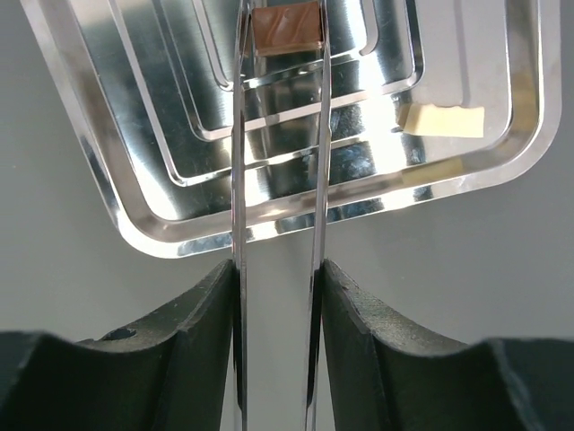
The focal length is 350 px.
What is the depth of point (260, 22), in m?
0.176
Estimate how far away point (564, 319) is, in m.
0.233
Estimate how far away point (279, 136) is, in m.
0.203
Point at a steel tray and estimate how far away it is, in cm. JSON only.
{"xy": [134, 189], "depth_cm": 21.2}
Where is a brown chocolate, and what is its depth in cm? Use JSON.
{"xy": [285, 27], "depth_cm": 17.6}
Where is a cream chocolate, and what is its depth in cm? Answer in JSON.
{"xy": [441, 118], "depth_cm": 18.2}
